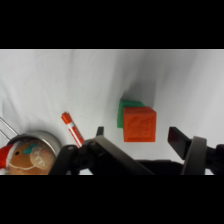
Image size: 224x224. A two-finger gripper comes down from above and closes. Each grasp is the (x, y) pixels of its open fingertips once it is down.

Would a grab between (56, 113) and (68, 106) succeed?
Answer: No

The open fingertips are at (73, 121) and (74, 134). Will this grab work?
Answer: No

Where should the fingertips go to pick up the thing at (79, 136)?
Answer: [[67, 130], [79, 124]]

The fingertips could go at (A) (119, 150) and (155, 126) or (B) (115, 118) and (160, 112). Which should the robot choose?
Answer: B

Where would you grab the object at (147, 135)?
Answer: [[121, 136], [157, 109]]

